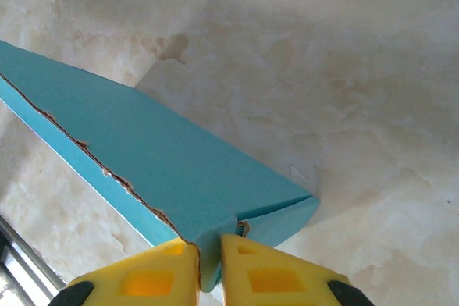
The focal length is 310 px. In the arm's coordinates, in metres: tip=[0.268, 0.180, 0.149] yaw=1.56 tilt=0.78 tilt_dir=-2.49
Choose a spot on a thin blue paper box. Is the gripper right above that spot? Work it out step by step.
Thin blue paper box: pixel (176, 181)
Going straight down, the gripper lands at: (269, 226)
Offset right in the image: about -0.022 m
Offset up in the image: about 0.020 m
Image right, in the arm's axes = (cos(yaw), sin(yaw)) = (cos(1.56), sin(1.56)) = (0.011, 1.000)
Image up, in the arm's axes = (-sin(yaw), cos(yaw)) = (-1.000, 0.011)
Move = offset right * image right + offset up * image up = -0.022 * (0.011, 1.000) + 0.020 * (-1.000, 0.011) = (-0.020, -0.022) m
New position = tip + move = (0.268, 0.180) + (-0.020, -0.022) = (0.248, 0.158) m
Distance to move = sqrt((-0.020)^2 + (-0.022)^2) = 0.030 m
Lined up (within 0.02 m)? 0.030 >= 0.02, so no
